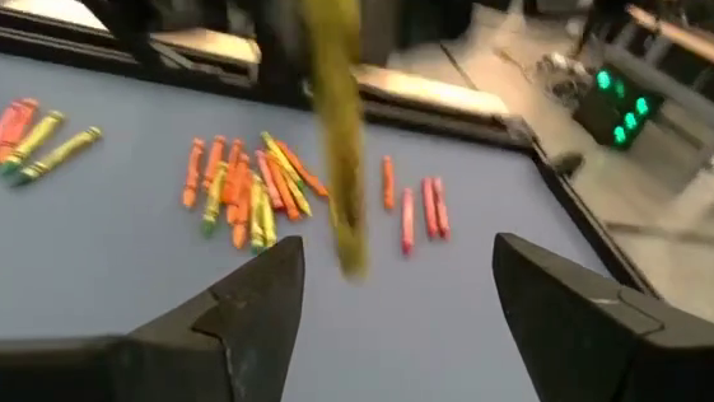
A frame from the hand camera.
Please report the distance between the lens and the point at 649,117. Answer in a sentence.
The picture puts the point at 649,117 at a depth of 9.7 ft.
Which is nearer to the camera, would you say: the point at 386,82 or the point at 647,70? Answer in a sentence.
Out of the point at 386,82 and the point at 647,70, closest to the camera is the point at 386,82.
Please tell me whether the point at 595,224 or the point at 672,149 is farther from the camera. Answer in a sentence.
Out of the point at 595,224 and the point at 672,149, the one further from the camera is the point at 672,149.
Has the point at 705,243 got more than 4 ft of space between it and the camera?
Yes.
